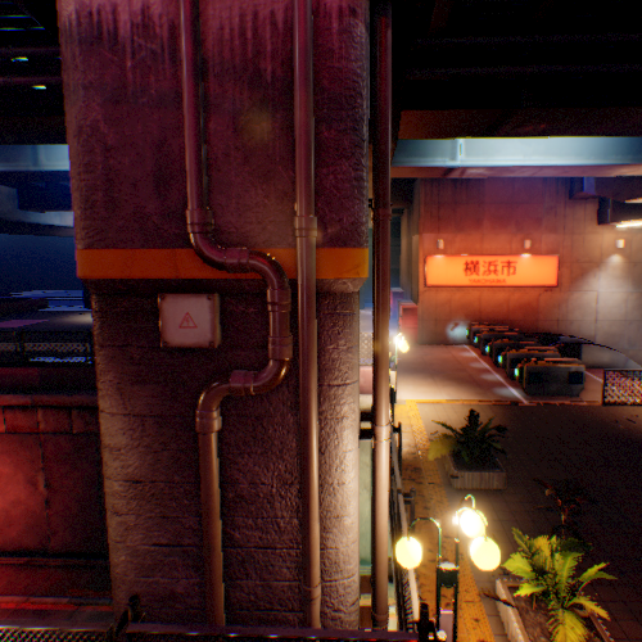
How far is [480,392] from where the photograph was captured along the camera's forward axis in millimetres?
14161

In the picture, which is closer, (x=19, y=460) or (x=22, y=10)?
(x=22, y=10)

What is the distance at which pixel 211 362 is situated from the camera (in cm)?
472

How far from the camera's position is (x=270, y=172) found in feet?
13.9

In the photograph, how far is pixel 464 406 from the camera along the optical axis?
1294 cm

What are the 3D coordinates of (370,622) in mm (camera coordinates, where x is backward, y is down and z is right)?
(-5541, 3905, 665)

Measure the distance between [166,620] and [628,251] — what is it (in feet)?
78.0

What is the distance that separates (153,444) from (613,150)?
49.6 feet

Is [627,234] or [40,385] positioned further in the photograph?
[627,234]

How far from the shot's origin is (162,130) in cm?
430

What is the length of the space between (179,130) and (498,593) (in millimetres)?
6944

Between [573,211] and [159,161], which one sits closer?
[159,161]

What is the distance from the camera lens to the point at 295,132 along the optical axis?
3914mm

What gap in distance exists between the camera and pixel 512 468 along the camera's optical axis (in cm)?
922

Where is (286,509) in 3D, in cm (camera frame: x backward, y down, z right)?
(-492, 216, -37)

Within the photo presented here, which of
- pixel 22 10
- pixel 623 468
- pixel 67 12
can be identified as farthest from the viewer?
pixel 623 468

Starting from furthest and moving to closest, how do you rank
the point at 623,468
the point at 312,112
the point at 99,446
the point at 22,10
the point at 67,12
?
1. the point at 99,446
2. the point at 623,468
3. the point at 22,10
4. the point at 67,12
5. the point at 312,112

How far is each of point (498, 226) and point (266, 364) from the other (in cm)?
1912

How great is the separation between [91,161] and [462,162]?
1152cm

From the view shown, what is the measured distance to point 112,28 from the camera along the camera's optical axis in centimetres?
418

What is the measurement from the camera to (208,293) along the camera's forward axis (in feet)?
14.5

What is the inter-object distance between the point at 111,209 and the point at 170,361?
1.75 m

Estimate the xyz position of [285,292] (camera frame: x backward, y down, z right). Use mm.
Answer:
(-4179, -301, -345)
